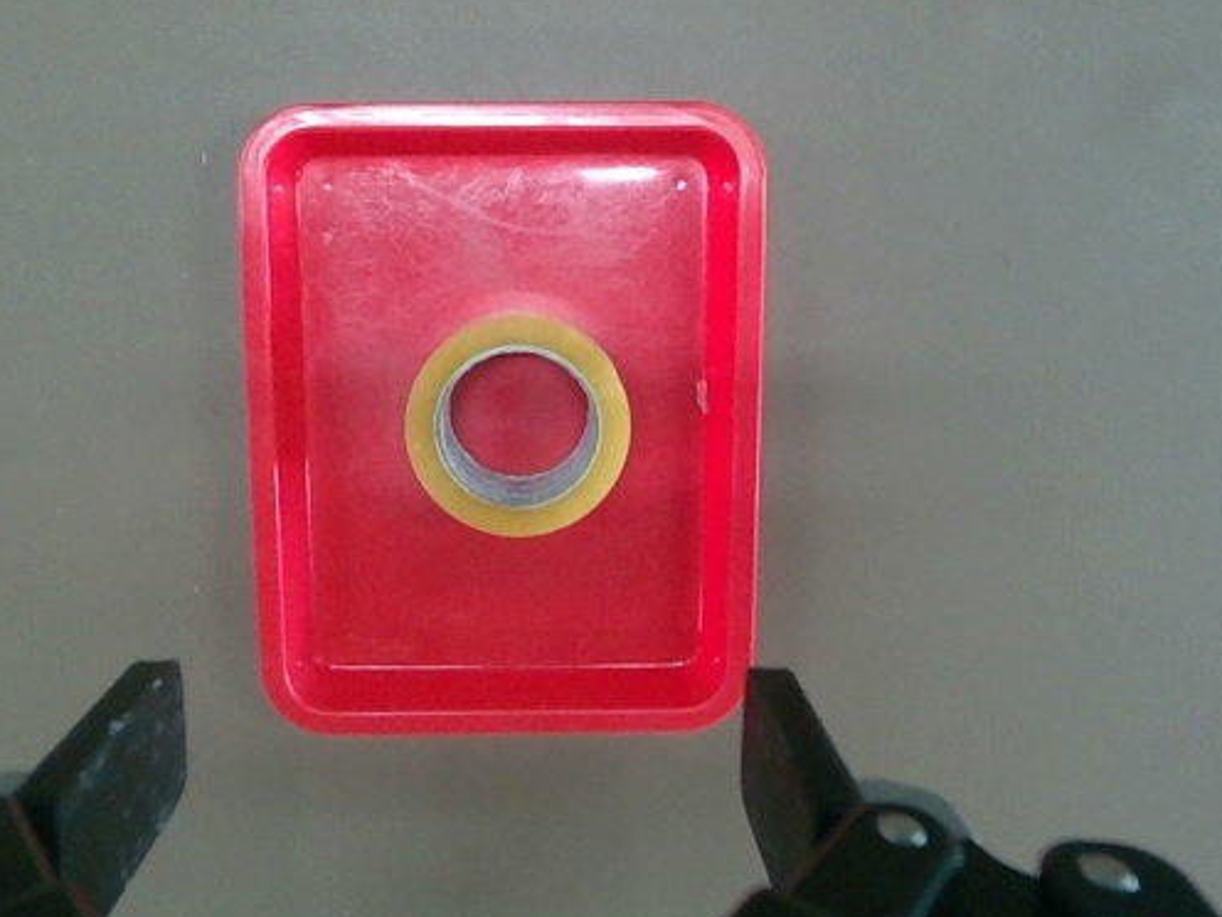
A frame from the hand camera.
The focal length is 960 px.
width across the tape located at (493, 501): 11 centimeters
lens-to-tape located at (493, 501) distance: 48 centimeters
